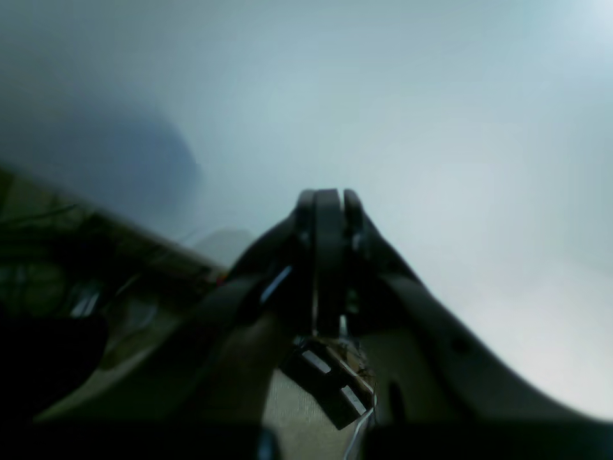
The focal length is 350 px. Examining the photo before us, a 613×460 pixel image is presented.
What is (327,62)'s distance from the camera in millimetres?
180

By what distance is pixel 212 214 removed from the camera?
0.577 ft

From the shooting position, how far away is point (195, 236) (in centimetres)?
17.5

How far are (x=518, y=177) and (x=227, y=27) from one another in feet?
0.559

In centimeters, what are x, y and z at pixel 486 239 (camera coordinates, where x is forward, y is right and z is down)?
(17.3, 9.2, 0.5)

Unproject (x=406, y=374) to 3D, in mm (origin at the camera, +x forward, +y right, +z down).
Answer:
(70, 21, 30)

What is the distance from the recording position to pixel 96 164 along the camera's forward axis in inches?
7.01

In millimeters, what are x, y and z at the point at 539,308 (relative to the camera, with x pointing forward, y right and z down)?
(170, 119, 40)

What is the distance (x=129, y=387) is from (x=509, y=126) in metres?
0.198

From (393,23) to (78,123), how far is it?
0.557 ft

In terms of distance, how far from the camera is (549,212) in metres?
0.173

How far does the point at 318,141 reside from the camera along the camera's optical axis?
0.177m

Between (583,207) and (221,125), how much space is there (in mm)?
193

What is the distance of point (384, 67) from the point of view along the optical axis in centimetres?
18.0

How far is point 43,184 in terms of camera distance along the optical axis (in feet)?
0.585

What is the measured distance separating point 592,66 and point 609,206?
7.6cm

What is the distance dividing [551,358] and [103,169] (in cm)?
24.5

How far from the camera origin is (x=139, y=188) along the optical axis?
6.97 inches
